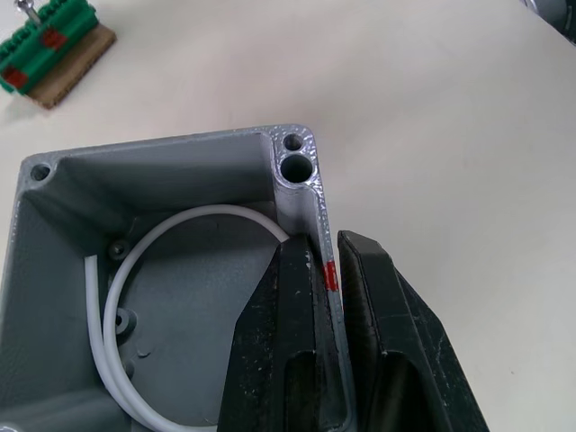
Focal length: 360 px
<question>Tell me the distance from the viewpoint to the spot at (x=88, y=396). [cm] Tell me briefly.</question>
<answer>It's about 9.0 centimetres away.</answer>
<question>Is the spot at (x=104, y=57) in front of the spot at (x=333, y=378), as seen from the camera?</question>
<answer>No</answer>
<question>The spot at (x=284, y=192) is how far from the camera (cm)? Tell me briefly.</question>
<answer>8.4 centimetres.</answer>
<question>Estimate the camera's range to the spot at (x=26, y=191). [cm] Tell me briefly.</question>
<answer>About 8.2 centimetres from the camera.</answer>
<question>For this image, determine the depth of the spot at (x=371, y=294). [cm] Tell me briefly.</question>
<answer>Approximately 6.8 centimetres.</answer>
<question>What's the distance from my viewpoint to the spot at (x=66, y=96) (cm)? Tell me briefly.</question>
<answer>Estimated at 14.6 centimetres.</answer>
